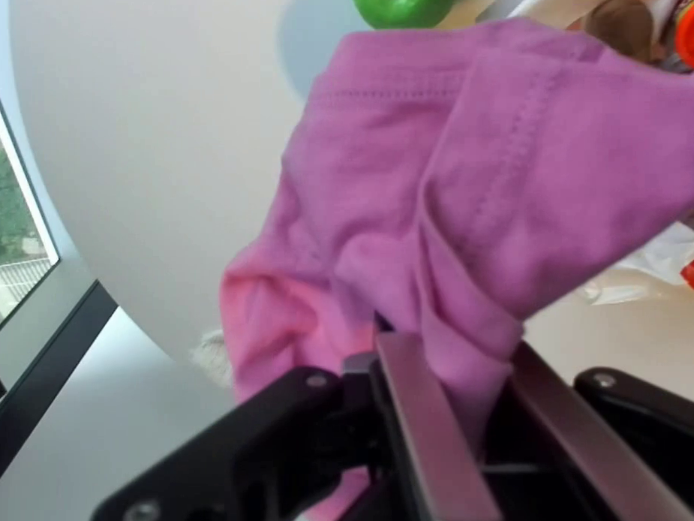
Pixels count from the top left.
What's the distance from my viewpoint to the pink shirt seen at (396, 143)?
It's about 13.8 cm away.
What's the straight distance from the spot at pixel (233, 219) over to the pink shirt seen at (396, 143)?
Around 51.6 cm.
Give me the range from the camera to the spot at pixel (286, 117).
It's about 53.4 cm away.
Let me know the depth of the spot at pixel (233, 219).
Close to 63.3 cm.
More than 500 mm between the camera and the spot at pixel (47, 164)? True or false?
True.
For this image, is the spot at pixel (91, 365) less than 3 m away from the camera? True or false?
True.
